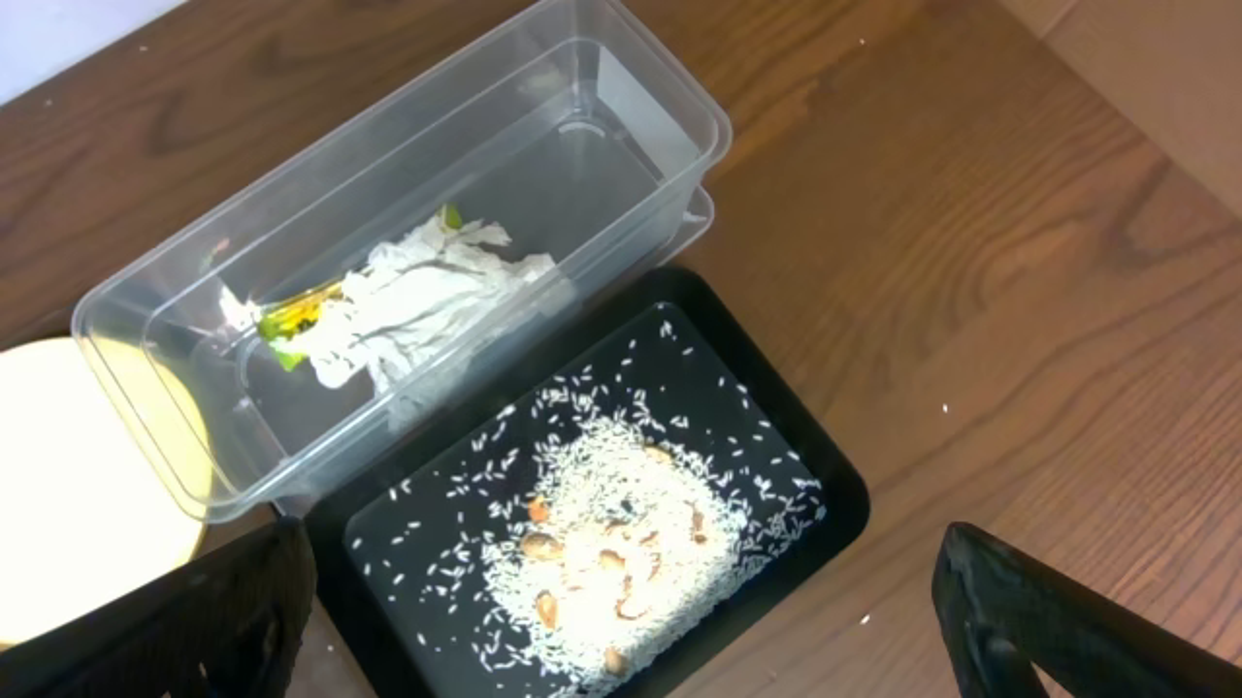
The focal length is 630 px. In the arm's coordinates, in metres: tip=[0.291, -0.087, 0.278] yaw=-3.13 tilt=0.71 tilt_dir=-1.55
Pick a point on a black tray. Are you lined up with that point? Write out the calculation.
Black tray: at (722, 365)
Where the gripper would land if lowered straight down: (617, 542)
Error right in the image ≈ 0.066 m
Error up in the image ≈ 0.108 m
Image right, in the arm's axes = (cos(yaw), sin(yaw)) = (cos(-3.13), sin(-3.13)) = (-1.000, -0.012)
Image up, in the arm's axes = (-sin(yaw), cos(yaw)) = (0.012, -1.000)
Move = error right × image right + error up × image up = 0.066 × (-1.000, -0.012) + 0.108 × (0.012, -1.000) = (-0.065, -0.109) m
Target = tip + move = (0.291, -0.087) + (-0.065, -0.109) = (0.226, -0.196) m
Length of the move = √((-0.065)² + (-0.109)²) = 0.127 m
Lined up (within 0.02 m)? 0.127 ≥ 0.02, so no
